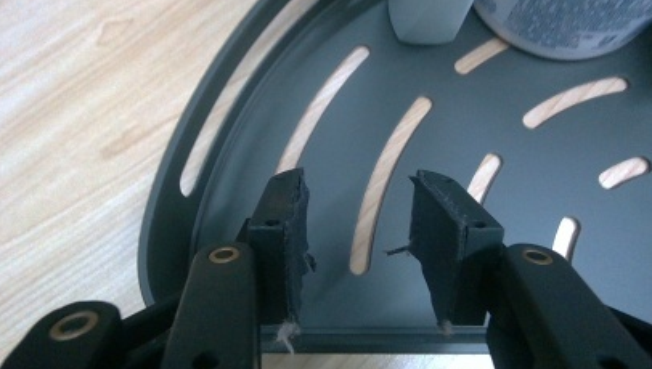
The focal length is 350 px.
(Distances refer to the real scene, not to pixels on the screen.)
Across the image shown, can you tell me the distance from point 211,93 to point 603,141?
0.170 metres

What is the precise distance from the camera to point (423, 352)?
0.433 feet

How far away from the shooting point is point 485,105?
0.162 meters

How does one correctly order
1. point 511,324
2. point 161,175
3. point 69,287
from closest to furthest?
point 511,324
point 161,175
point 69,287

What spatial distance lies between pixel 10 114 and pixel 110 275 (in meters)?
0.096

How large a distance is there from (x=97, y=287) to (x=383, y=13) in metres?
0.183

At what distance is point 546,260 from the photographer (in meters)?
0.067

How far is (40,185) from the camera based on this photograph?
156mm

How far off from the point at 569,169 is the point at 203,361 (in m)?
0.165

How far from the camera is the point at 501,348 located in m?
0.066

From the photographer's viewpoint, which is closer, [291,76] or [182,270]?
[182,270]

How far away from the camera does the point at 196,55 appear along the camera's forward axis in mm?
174

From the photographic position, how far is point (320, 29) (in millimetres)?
176

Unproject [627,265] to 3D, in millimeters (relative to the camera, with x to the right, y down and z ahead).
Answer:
(123, 33, 140)

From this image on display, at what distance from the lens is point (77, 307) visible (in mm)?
60

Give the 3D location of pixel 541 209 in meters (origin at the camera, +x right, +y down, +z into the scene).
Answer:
(0.092, 0.011, 0.148)

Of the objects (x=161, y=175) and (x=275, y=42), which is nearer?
(x=161, y=175)
